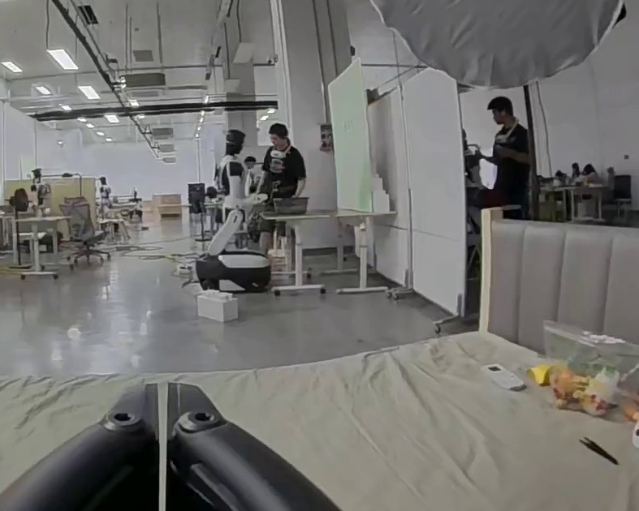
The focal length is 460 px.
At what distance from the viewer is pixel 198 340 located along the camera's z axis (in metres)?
3.003

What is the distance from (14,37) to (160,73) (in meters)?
2.800

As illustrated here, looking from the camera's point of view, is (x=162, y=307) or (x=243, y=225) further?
(x=243, y=225)

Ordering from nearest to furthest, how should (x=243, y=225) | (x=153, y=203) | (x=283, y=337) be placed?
1. (x=283, y=337)
2. (x=243, y=225)
3. (x=153, y=203)

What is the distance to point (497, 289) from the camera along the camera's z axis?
1.429 metres

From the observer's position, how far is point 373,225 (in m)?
4.894

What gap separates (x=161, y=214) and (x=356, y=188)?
3936mm

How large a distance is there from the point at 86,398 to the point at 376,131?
159.94 inches

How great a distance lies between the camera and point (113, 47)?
7414 millimetres

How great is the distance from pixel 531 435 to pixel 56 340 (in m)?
2.932

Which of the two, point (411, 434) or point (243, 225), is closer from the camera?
point (411, 434)

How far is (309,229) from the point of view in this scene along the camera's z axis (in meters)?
6.130

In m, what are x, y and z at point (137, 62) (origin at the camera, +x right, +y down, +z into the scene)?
(-3.251, -3.618, 7.582)

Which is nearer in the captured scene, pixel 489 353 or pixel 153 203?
pixel 489 353

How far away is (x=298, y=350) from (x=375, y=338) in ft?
1.728

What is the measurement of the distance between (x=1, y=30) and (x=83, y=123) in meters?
2.383

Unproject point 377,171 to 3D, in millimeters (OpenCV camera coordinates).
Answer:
(602, -813, 4625)

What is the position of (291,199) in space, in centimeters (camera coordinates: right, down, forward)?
(-26.4, -54.6, 451.6)

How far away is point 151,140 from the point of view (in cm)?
723.2

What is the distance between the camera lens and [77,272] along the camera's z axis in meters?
5.261

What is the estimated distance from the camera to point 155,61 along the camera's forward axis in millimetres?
7621

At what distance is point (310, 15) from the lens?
6.141 m

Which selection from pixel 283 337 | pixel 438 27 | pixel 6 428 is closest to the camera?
pixel 6 428
